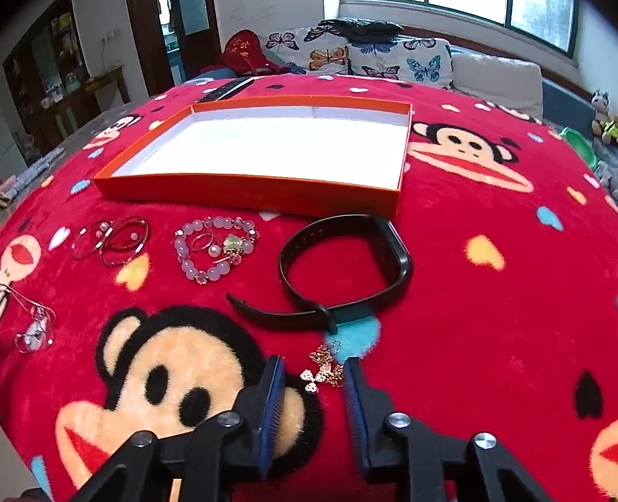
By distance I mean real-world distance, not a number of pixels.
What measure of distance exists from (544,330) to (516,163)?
0.216 metres

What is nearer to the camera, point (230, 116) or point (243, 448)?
point (243, 448)

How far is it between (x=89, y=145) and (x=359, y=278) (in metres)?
0.569

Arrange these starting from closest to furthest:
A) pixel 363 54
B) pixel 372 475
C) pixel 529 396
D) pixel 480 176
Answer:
1. pixel 372 475
2. pixel 529 396
3. pixel 480 176
4. pixel 363 54

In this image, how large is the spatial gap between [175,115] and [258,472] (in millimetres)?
405

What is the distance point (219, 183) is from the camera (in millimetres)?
185

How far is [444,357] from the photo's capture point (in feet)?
0.373

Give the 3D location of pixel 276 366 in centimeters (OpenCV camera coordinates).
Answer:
(-1.3, 4.4, 10.3)

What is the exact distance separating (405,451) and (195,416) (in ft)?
0.289

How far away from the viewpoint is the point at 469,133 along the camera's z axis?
0.291 metres

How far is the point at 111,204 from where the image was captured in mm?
231

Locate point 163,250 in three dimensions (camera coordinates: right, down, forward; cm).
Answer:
(-9.6, -0.3, 17.5)

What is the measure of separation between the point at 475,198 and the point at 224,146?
0.820 ft

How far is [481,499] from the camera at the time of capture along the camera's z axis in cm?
4.0

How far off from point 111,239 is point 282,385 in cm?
18.3

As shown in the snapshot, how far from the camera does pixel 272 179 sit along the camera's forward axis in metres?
0.169

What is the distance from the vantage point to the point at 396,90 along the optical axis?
1.373 ft

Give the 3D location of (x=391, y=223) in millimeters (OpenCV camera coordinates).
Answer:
(43, -15, 149)

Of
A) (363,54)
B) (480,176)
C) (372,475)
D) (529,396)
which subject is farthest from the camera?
(363,54)

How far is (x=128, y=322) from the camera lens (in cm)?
13.7

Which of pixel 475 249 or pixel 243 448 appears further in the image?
pixel 475 249

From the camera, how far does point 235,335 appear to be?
0.129 m

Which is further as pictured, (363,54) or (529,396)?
(363,54)
